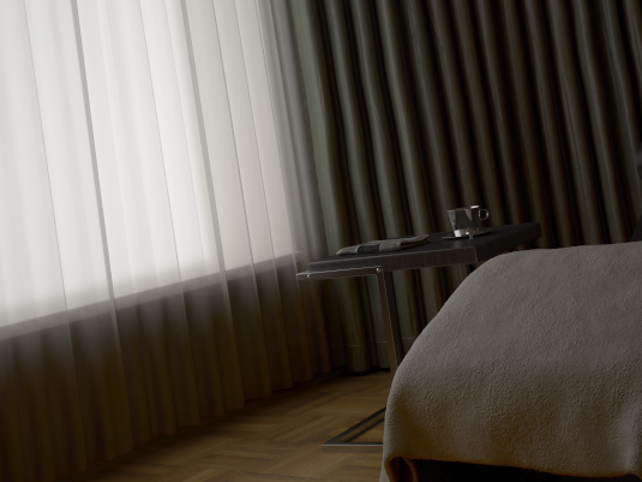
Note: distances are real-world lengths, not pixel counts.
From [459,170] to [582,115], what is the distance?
544mm

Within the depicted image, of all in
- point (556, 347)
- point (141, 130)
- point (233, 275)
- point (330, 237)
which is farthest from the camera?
point (330, 237)

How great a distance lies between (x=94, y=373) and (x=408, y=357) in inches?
50.0

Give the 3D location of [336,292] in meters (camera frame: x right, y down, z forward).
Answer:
(0.06, 0.19, 4.02)

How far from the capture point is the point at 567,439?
6.39ft

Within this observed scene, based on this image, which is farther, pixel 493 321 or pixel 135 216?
pixel 135 216

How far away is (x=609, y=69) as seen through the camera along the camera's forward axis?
4.02 metres

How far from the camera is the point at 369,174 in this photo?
395 cm

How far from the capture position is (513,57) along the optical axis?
13.1ft

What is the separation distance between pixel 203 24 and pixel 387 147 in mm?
816

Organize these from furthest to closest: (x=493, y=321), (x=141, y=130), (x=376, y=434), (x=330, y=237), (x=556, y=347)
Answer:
(x=330, y=237)
(x=141, y=130)
(x=376, y=434)
(x=493, y=321)
(x=556, y=347)

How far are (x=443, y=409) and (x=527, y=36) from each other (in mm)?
2263

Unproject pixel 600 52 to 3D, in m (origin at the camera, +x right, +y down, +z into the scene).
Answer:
(1.09, -0.73, 4.04)

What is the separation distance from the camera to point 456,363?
214 centimetres

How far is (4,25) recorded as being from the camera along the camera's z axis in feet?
9.94

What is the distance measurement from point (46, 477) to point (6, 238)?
0.66m

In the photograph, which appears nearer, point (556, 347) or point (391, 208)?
point (556, 347)

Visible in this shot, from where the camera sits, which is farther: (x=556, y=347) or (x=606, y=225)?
(x=606, y=225)

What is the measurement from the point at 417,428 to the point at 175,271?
144cm

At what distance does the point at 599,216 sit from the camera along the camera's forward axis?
13.3 feet

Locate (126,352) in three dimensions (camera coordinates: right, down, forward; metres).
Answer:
(-0.59, 0.33, 3.32)

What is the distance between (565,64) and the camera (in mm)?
4008

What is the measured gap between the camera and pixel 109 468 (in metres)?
3.27
